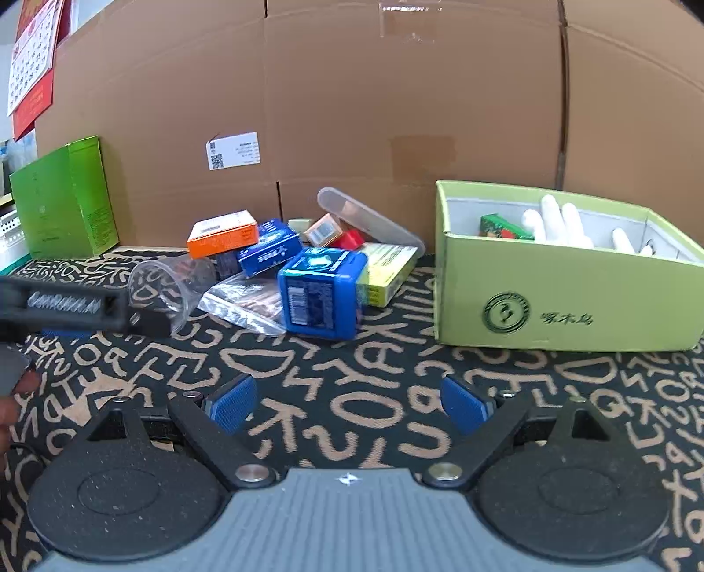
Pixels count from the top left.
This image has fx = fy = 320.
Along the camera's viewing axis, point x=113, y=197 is 44.9 cm out.
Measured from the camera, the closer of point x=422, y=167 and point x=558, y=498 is point x=558, y=498.
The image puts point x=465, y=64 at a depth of 26.2 cm.
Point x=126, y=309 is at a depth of 14.4 cm.
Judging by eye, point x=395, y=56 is 27.5 cm from the camera.
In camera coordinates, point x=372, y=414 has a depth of 18.1 cm.
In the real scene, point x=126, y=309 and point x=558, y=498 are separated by 18.6 cm, point to point.
